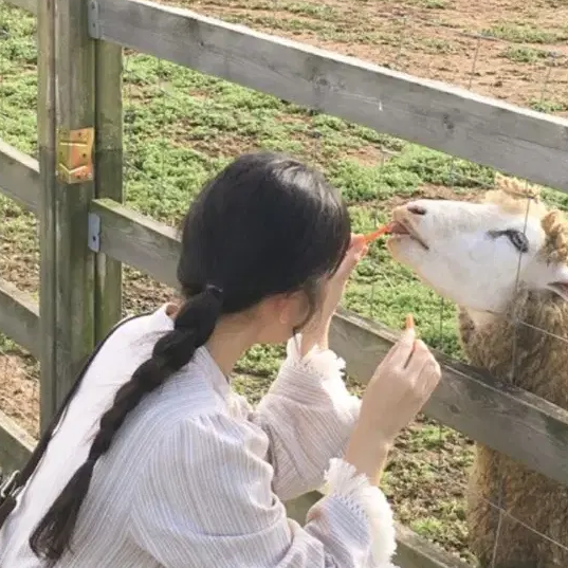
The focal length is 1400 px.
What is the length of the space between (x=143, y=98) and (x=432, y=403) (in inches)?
223

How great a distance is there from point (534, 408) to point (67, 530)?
1.01 meters

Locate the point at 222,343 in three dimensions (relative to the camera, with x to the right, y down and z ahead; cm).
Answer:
(-10, 10, 238)

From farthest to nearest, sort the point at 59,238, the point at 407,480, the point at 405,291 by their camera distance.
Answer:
1. the point at 405,291
2. the point at 407,480
3. the point at 59,238

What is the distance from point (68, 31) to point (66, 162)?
34 cm

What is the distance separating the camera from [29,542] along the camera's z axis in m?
2.32

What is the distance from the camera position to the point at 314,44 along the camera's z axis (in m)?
10.2

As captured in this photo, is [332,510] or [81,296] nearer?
[332,510]

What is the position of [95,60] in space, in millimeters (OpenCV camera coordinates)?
(-493, -583, 3715)

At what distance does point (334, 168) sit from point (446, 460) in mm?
2738

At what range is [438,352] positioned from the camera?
10.1 feet

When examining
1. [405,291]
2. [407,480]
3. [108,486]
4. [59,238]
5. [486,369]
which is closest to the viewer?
[108,486]

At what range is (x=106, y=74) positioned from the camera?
12.3 feet

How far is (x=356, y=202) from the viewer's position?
6.94m

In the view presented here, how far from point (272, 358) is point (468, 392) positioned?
261 centimetres

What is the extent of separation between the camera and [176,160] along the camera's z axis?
7.43 meters

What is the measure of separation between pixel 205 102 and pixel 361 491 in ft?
20.2

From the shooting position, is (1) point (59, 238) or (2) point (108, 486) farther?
(1) point (59, 238)

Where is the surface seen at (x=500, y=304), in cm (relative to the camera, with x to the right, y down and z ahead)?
(52, 5, 337)

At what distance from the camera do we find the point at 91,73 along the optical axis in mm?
3716

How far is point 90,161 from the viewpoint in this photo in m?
3.80

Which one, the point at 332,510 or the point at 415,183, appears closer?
the point at 332,510

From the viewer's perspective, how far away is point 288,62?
3.12 metres
